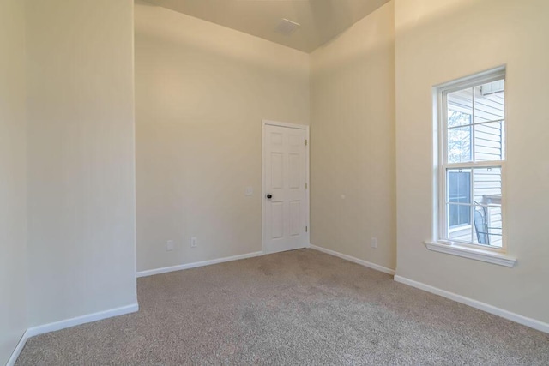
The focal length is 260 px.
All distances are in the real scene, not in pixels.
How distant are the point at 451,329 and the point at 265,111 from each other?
3.43m

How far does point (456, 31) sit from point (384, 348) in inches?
111

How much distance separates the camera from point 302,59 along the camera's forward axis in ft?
14.8

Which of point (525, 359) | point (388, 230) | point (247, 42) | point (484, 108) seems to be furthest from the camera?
point (247, 42)

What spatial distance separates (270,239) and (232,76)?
100 inches

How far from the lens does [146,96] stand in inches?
126

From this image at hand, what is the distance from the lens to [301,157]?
4473 millimetres

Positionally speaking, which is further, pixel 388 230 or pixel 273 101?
pixel 273 101

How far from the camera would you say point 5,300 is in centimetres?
160

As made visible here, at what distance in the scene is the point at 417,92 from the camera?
110 inches

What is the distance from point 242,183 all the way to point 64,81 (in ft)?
7.63

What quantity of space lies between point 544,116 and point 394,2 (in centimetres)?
213

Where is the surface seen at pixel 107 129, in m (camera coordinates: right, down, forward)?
(-1.43, -0.46, 2.23)

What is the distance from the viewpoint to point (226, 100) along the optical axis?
12.4 ft

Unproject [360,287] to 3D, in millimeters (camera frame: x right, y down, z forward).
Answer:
(935, 1135, 2828)

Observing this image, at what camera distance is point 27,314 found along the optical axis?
1.96 metres

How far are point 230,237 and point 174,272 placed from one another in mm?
863

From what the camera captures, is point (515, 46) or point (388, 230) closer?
point (515, 46)

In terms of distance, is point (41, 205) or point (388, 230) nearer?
point (41, 205)

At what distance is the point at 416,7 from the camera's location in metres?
2.77

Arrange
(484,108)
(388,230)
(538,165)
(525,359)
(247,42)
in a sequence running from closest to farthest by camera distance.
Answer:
(525,359), (538,165), (484,108), (388,230), (247,42)

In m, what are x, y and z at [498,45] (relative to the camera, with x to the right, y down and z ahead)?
(1.89, -1.16, 2.20)

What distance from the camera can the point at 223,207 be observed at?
3734 mm
